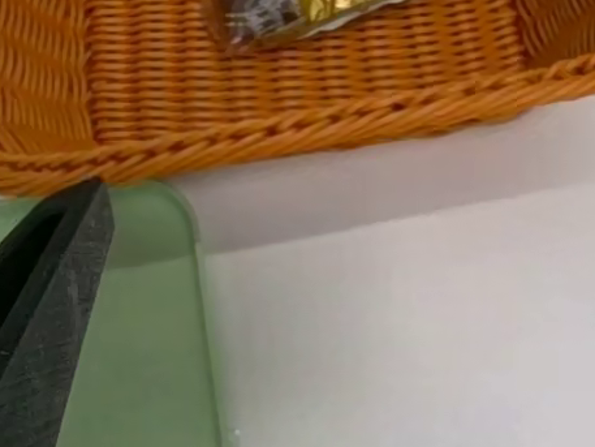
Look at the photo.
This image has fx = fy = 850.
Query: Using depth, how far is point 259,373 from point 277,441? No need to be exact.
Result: The distance separating point 259,373 and point 277,441 is roughly 3 cm.
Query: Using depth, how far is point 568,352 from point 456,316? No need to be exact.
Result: The distance separating point 568,352 and point 456,316 is roughly 5 cm.
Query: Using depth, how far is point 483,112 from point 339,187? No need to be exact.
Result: The distance separating point 483,112 and point 339,187 is roughly 11 cm.
